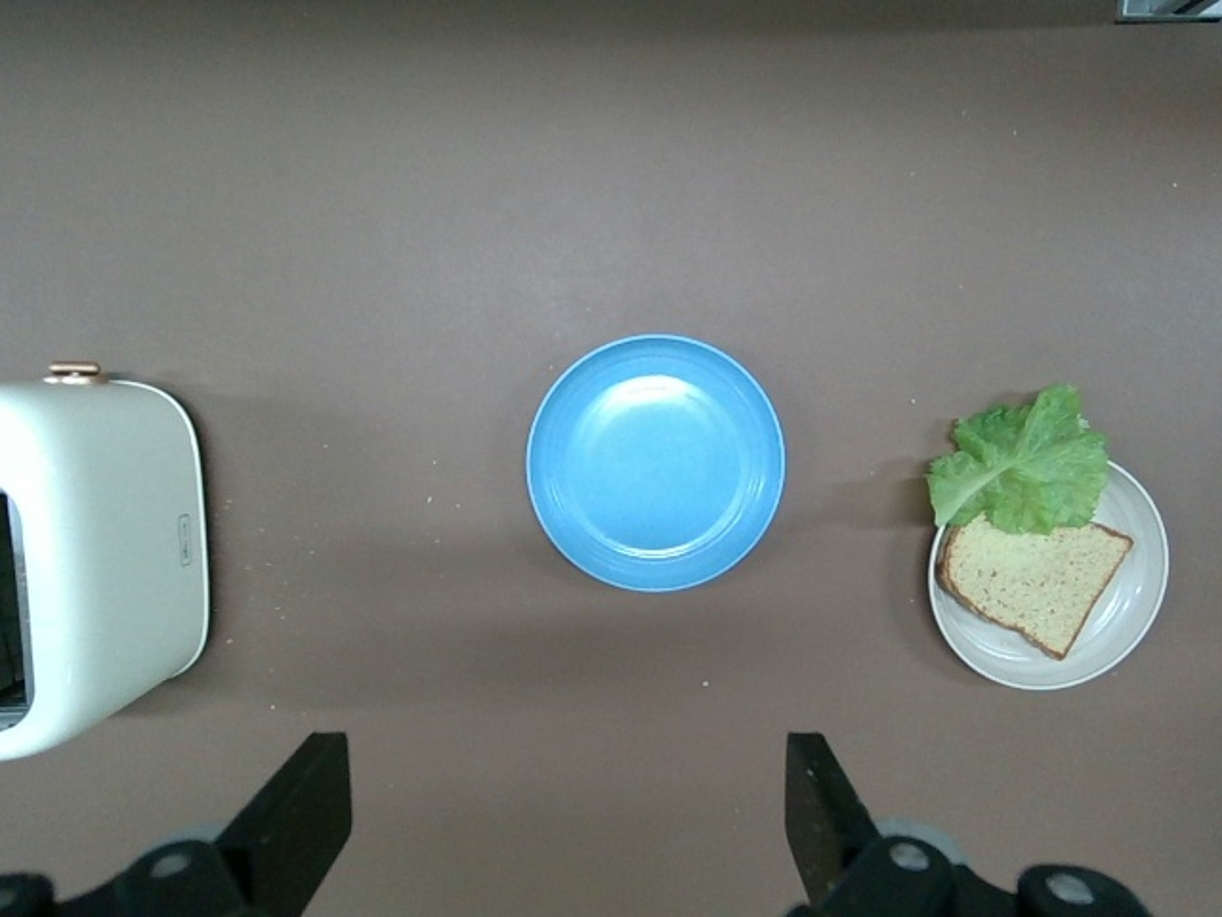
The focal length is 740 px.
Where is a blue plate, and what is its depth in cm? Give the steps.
Location: (655, 449)
Opposite edges: (526, 463), (783, 463)
Span in the image = 783 - 526 = 257 px
Actual span: about 20.0 cm
Distance from the camera = focal length * actual span / span in the image = 740 * 20.0 / 257 = 57.6 cm
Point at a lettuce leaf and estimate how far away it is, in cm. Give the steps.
Location: (1028, 467)
Opposite edges: (1006, 406), (1029, 532)
Span in the image = sqrt((1029 - 1006)^2 + (532 - 406)^2) = 128 px
Actual span: about 10.2 cm
Distance from the camera = focal length * actual span / span in the image = 740 * 10.2 / 128 = 59.0 cm
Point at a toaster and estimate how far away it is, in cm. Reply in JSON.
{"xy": [104, 549], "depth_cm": 44.9}
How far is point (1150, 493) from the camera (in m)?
0.61
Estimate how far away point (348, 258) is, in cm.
56.8
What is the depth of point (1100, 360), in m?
0.60
